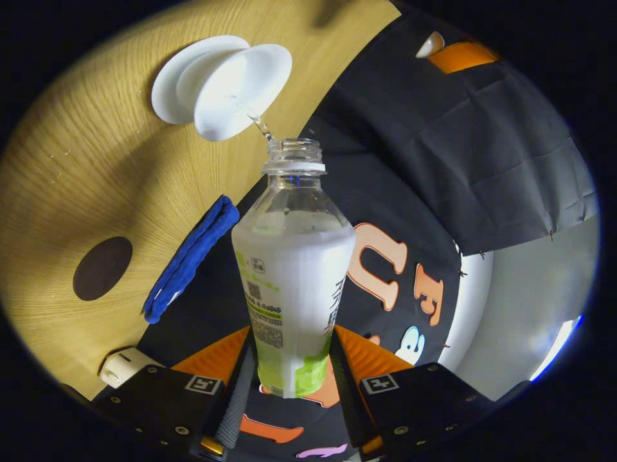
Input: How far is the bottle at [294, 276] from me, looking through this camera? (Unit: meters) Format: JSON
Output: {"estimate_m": 0.081}
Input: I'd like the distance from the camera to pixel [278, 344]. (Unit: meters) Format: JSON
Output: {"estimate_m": 0.096}
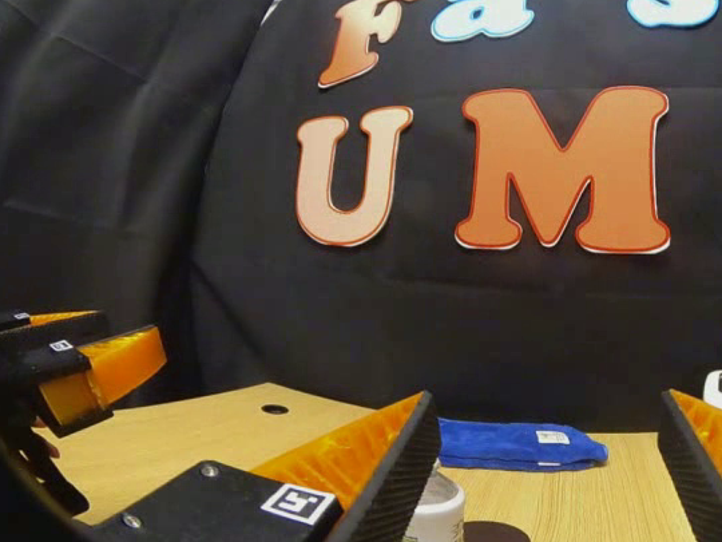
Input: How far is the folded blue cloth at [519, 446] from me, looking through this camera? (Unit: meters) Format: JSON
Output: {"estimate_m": 0.582}
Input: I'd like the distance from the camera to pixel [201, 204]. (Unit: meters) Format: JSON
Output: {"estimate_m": 1.196}
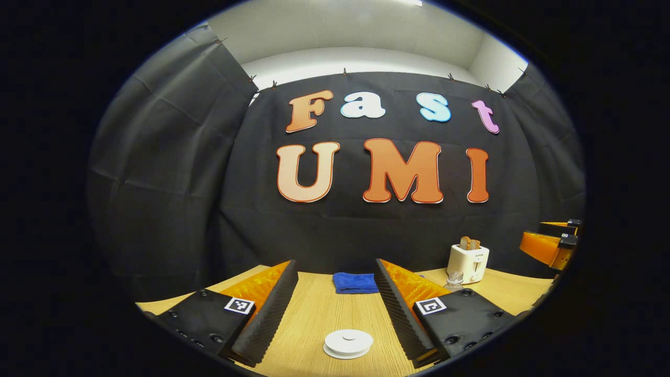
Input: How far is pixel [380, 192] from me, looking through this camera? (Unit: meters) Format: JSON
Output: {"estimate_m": 0.706}
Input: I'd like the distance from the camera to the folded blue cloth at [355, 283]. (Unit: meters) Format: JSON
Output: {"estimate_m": 0.543}
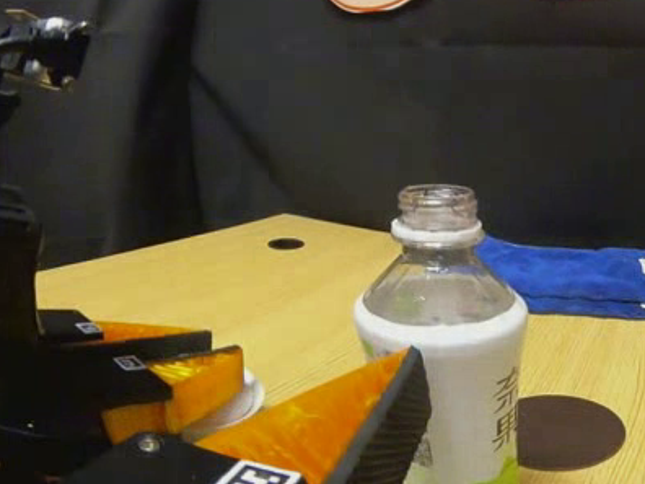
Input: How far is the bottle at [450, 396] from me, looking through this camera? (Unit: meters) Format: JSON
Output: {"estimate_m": 0.171}
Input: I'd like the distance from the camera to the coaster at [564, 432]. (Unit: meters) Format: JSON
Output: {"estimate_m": 0.311}
